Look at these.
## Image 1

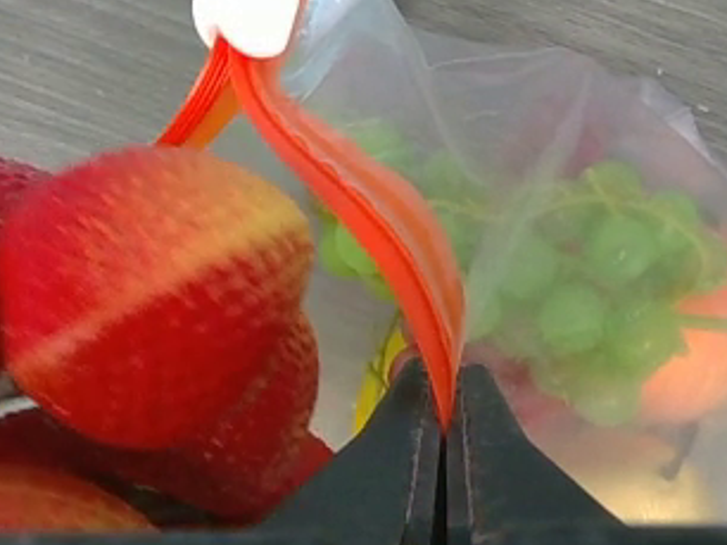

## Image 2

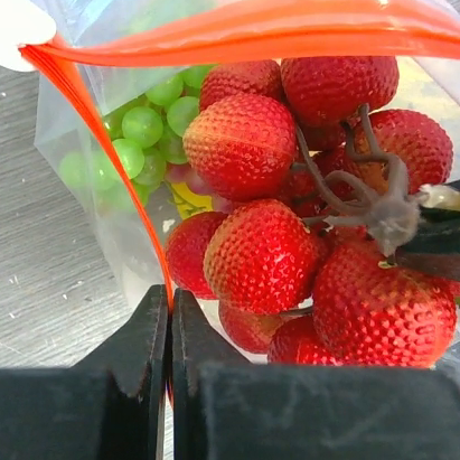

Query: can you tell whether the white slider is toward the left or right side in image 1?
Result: left
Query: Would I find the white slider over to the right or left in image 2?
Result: left
